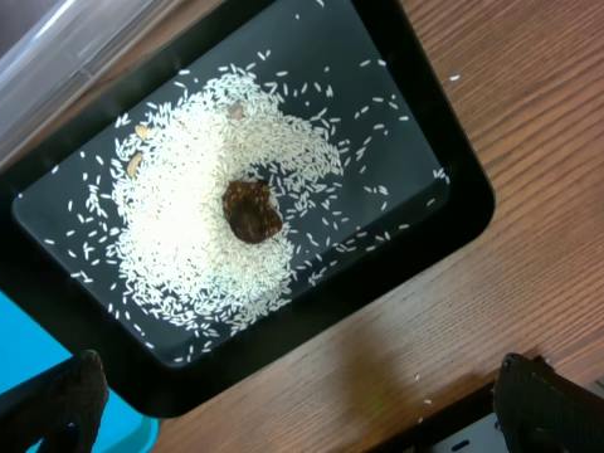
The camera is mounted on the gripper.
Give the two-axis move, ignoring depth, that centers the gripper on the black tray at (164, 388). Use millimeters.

100 to the left, 162 down

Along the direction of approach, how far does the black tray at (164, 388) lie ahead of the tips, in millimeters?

149

